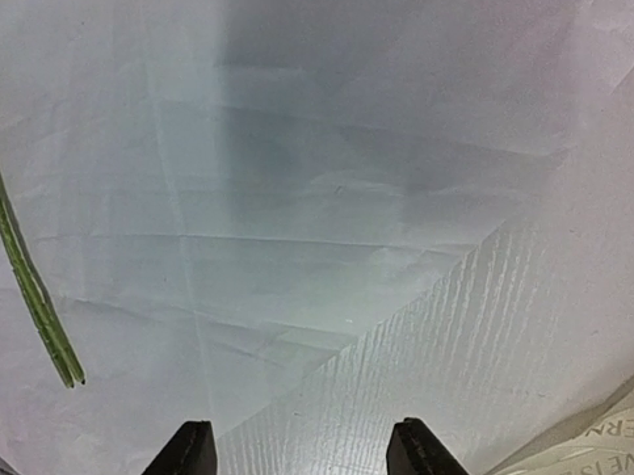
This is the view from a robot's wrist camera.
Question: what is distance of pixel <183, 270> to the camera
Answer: Maybe 6.9 in.

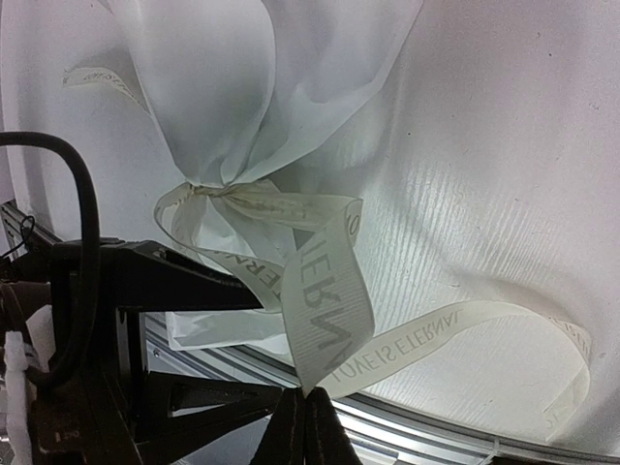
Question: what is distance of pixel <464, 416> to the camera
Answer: Maybe 10.2 in.

